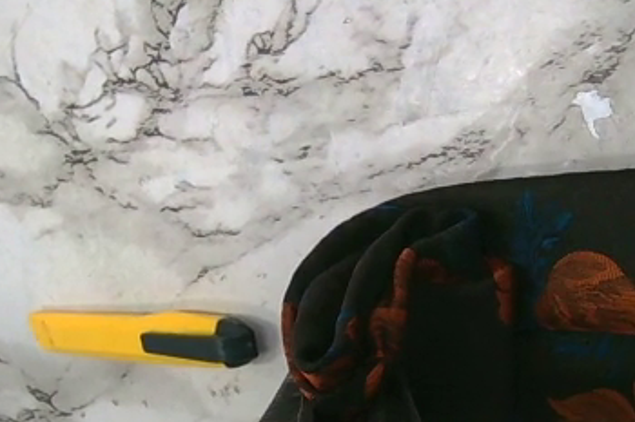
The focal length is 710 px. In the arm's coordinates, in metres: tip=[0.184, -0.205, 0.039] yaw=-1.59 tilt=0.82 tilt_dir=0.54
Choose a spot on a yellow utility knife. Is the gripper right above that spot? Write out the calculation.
Yellow utility knife: pixel (136, 337)
Spot straight below the gripper: (412, 353)
Offset right in the picture ≈ -0.086 m
Offset up in the picture ≈ -0.006 m (measured parallel to the ground, though from here the point appears above the landing spot)
Picture right, in the arm's axes = (cos(yaw), sin(yaw)) = (cos(-1.59), sin(-1.59)) = (-0.019, -1.000)
Picture up, in the arm's axes = (-sin(yaw), cos(yaw)) = (1.000, -0.019)
Move = offset right × picture right + offset up × picture up = -0.086 × (-0.019, -1.000) + (-0.006) × (1.000, -0.019) = (-0.004, 0.086) m
Goal = tip + move = (0.184, -0.205) + (-0.004, 0.086) = (0.180, -0.119) m
Distance to move = √((-0.004)² + 0.086²) = 0.086 m
Lined up (within 0.02 m)? 0.086 ≥ 0.02, so no
